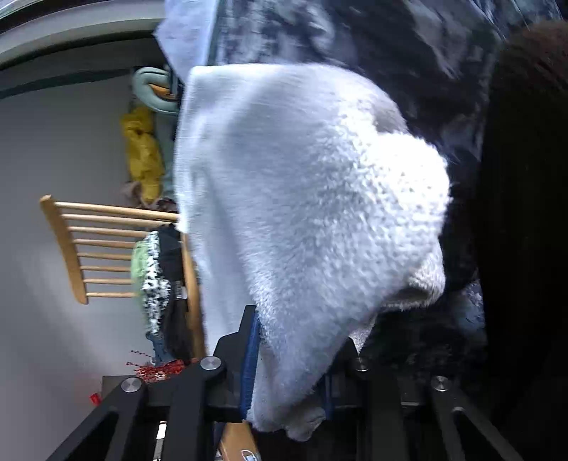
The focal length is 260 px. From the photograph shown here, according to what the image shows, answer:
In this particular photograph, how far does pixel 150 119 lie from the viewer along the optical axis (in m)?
1.051

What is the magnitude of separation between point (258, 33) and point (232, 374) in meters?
0.266

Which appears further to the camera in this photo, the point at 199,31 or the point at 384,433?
the point at 199,31

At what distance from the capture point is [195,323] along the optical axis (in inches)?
18.10

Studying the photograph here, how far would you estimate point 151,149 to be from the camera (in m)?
1.064

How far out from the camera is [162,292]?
1.780 feet

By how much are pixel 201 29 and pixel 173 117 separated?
2.121ft

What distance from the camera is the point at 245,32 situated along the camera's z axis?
22.0cm

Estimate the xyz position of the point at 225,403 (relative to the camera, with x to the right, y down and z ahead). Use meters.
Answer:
(-0.014, 0.039, 0.055)

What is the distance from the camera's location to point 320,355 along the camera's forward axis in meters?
0.062

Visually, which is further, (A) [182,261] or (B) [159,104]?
(B) [159,104]

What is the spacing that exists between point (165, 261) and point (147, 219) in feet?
0.733

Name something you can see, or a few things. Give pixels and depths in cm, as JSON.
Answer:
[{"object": "wooden slat-back chair", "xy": [71, 248], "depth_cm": 71.1}]

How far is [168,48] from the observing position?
1.558 ft

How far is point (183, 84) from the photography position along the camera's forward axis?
52.9cm

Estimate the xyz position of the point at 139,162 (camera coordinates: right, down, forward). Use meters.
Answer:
(-0.719, -0.409, 1.129)

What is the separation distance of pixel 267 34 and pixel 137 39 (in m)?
1.045

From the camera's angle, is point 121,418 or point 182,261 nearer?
point 121,418
